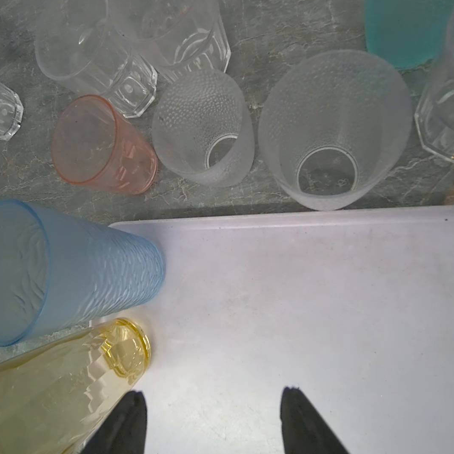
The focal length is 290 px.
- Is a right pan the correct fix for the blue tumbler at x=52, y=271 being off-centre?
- no
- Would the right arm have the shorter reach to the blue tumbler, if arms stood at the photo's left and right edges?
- no
